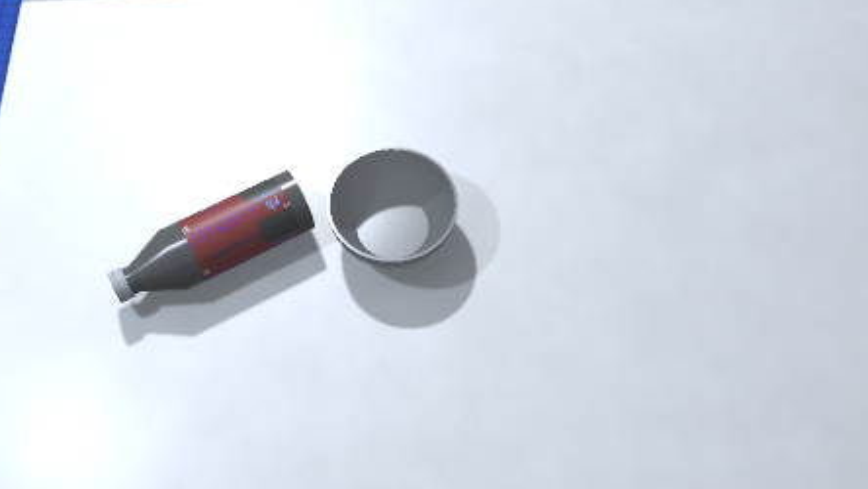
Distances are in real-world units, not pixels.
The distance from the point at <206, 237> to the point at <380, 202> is 17.6 cm.
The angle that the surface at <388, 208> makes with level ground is 0°.
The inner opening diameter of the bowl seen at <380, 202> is 11.5 cm.
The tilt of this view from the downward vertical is 27°.
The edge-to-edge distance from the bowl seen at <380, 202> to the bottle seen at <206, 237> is 1.4 cm.
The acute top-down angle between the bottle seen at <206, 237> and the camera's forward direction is 56°.
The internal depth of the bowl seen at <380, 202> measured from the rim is 4.8 cm.
